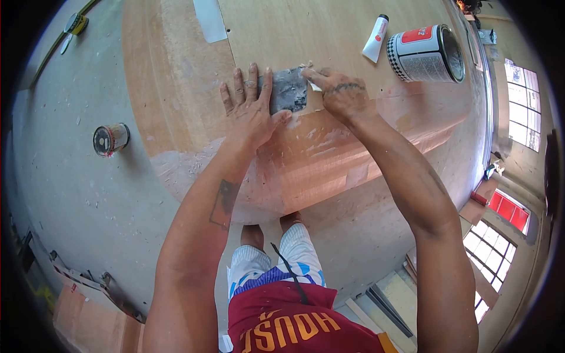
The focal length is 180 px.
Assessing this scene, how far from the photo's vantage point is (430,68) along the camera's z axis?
274mm

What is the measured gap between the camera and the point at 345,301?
1.947 m

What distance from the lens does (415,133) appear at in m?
0.511

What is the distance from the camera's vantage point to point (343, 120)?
295 mm

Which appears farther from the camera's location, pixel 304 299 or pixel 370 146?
pixel 304 299

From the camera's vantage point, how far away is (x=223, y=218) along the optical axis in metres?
0.220

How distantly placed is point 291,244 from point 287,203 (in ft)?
0.508

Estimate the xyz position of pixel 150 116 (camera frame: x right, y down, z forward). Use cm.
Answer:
(-41.9, -18.2, 43.3)

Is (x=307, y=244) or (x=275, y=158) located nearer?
(x=275, y=158)

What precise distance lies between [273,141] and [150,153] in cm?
44.3

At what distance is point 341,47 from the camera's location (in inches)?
13.74

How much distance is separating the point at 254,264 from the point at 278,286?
15.4 centimetres

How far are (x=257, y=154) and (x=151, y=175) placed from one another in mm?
854

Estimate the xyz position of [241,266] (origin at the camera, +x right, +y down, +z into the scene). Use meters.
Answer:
(-0.150, 0.329, 0.575)

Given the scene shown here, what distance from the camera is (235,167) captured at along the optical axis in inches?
10.32

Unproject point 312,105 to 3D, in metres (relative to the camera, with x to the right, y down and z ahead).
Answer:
(0.066, -0.156, 0.389)

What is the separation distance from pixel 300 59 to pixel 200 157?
1.016 ft

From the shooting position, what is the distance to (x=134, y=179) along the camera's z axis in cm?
81.2

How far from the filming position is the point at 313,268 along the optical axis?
532mm

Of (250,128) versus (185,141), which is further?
(185,141)

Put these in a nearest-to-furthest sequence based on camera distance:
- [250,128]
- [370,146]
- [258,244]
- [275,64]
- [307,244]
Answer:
[370,146]
[250,128]
[275,64]
[307,244]
[258,244]

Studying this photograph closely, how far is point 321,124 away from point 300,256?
0.425 metres

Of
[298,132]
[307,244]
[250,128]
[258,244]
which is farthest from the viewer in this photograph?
[258,244]
